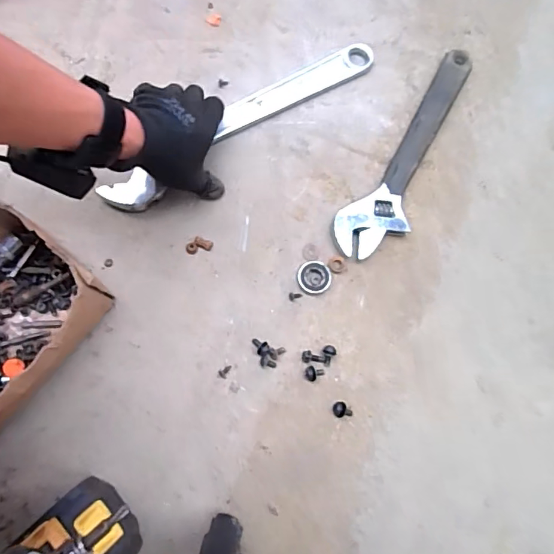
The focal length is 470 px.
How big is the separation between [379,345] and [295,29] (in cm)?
39.1

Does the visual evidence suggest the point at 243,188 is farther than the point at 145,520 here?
Yes

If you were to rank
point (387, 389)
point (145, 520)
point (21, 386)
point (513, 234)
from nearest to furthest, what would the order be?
1. point (21, 386)
2. point (145, 520)
3. point (387, 389)
4. point (513, 234)

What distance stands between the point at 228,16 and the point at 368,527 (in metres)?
0.585

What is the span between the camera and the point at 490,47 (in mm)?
604

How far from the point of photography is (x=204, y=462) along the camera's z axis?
46.2 centimetres

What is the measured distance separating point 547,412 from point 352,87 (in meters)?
0.405

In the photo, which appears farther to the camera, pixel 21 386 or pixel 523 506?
pixel 523 506

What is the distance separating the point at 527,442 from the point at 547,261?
7.48 inches

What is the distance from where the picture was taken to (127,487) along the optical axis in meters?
0.448

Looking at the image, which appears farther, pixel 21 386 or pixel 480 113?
pixel 480 113

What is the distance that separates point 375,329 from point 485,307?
0.120 meters

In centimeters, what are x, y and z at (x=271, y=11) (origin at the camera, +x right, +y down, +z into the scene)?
(-0.7, -33.2, 57.0)

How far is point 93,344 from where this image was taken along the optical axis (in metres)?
0.474

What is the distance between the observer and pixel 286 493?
466 millimetres

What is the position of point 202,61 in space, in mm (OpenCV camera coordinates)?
(-91, -262, 549)

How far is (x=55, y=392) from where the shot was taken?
0.457 metres

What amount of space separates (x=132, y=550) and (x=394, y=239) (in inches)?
15.21

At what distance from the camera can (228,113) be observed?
0.528 meters

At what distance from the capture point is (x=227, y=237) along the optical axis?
511 mm

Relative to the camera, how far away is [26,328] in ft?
1.529

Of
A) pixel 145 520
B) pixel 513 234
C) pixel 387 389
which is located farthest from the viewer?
pixel 513 234

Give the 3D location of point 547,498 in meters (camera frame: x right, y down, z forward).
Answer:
(0.256, 0.210, 0.489)
